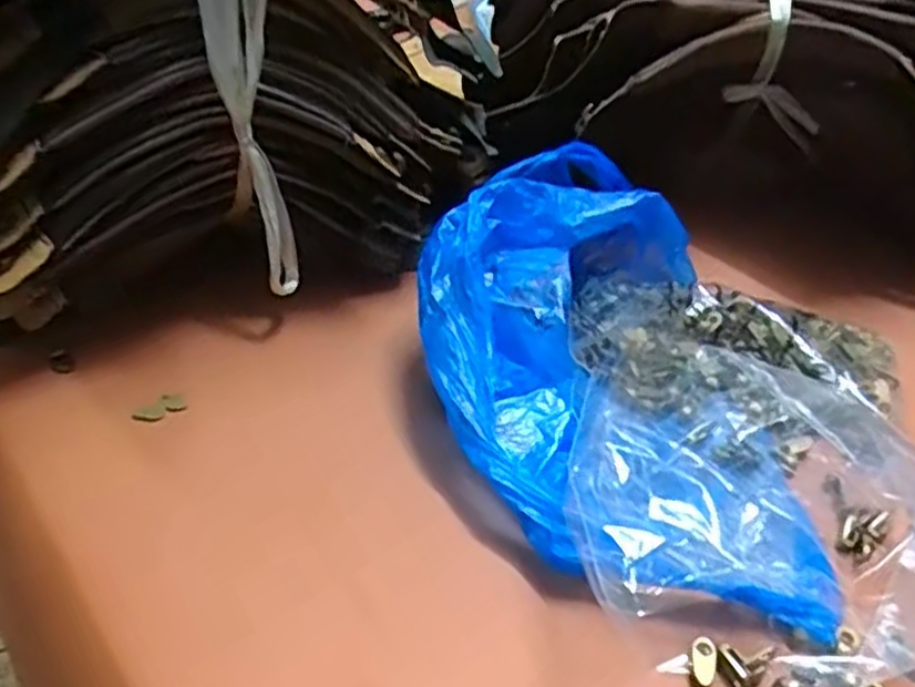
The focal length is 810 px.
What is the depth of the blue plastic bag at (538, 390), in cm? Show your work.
Opposite edges: (585, 142), (801, 632)
Actual size ≈ 24.1 cm
Size in pixels = √((801 - 585)² + (632 - 142)²) = 535 px
Depth = focal length · actual size / size in pixels = 810 · 24.1 / 535 = 36.5 cm
